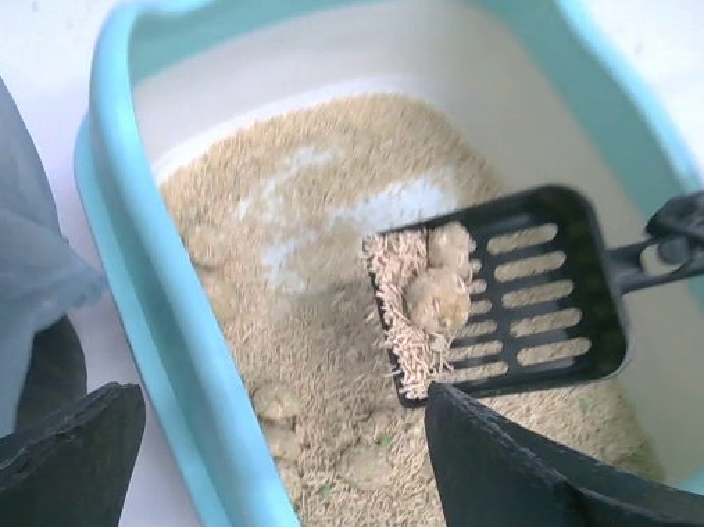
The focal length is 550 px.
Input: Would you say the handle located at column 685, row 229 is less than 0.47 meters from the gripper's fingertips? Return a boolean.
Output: True
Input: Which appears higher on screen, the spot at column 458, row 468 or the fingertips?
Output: The fingertips
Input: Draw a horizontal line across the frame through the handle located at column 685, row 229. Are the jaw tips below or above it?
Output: Below
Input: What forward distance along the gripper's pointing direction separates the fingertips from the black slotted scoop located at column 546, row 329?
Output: 0.100 meters
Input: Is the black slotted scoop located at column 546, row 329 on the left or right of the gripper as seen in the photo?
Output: Right
